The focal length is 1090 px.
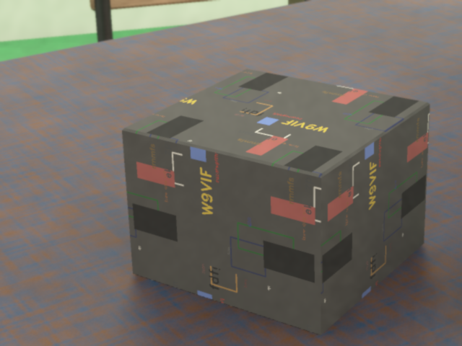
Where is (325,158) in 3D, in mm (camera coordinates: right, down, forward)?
(32, -5, 369)

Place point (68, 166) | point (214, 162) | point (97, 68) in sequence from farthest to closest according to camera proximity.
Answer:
1. point (97, 68)
2. point (68, 166)
3. point (214, 162)

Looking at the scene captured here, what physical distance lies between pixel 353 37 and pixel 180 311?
1.165ft

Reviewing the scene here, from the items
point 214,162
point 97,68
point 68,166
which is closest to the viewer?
point 214,162

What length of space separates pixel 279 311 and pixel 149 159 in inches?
2.86

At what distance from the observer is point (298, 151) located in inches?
14.78

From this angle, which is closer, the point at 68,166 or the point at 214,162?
the point at 214,162

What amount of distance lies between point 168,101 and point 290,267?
0.250 meters

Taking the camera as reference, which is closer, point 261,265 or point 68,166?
point 261,265

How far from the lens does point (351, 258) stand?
1.272 feet

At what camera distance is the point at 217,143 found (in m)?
0.385

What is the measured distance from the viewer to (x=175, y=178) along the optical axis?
15.54 inches

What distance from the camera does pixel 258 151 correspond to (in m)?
0.377

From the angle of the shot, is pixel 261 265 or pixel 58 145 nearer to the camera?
pixel 261 265

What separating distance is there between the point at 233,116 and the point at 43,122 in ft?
0.665

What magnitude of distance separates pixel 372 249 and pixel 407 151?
0.130 feet

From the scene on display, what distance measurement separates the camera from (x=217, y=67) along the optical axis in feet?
2.177

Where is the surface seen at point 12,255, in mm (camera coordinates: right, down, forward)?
(-89, 34, 445)

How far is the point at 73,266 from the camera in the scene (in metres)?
0.434

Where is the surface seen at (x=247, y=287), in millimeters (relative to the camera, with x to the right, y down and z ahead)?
(6, 41, 393)

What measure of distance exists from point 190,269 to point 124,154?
49mm

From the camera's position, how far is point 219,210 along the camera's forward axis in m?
0.388

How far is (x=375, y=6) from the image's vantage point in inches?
30.80
